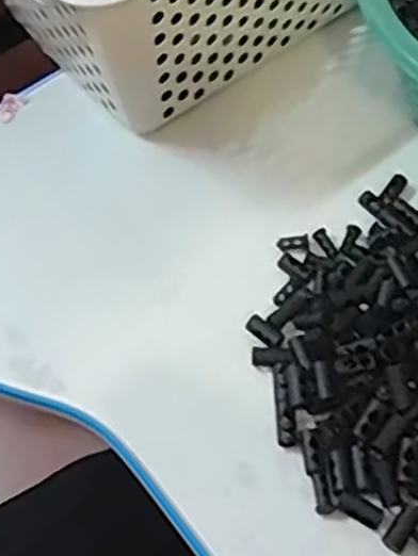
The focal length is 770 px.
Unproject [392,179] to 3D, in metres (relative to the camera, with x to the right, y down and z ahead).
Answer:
(0.099, -0.053, 0.413)

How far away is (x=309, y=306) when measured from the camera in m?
0.38

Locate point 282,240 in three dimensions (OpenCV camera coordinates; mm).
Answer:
(38, -20, 398)

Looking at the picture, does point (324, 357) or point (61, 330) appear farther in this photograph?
point (61, 330)

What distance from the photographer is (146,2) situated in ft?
1.18

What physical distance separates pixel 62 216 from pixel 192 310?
0.10m

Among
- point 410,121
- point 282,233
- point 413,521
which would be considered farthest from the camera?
point 410,121

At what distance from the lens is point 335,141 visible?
17.23 inches

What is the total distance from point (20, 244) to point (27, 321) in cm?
4.6

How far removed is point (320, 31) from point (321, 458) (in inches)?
10.80

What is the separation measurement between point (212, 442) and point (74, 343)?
0.273 ft

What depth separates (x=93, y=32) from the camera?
0.39 metres

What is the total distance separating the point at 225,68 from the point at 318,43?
0.239ft

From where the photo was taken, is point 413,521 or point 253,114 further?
point 253,114

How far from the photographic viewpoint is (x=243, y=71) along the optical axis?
0.46 meters

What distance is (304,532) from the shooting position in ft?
1.10

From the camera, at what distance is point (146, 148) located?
17.36 inches

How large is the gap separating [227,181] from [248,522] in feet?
0.58

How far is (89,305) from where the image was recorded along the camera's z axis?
1.284 feet

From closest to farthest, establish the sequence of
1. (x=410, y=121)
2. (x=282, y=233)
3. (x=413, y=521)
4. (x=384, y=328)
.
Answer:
(x=413, y=521)
(x=384, y=328)
(x=282, y=233)
(x=410, y=121)

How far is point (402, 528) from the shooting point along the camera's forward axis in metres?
0.33

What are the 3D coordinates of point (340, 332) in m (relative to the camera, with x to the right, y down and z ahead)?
(0.060, 0.024, 0.357)

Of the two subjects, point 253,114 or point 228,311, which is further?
point 253,114
